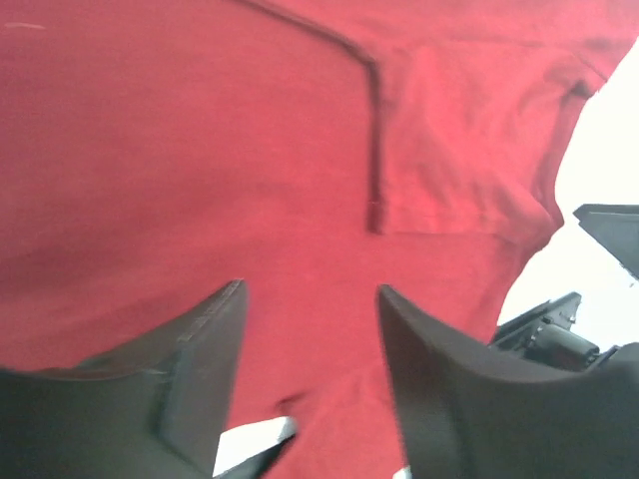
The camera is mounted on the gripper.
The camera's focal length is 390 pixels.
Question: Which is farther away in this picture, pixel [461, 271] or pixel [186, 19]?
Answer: pixel [461, 271]

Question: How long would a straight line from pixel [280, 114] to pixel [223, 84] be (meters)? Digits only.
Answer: 0.031

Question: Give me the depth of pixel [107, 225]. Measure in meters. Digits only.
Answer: 0.165

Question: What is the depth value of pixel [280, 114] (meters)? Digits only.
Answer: 0.187

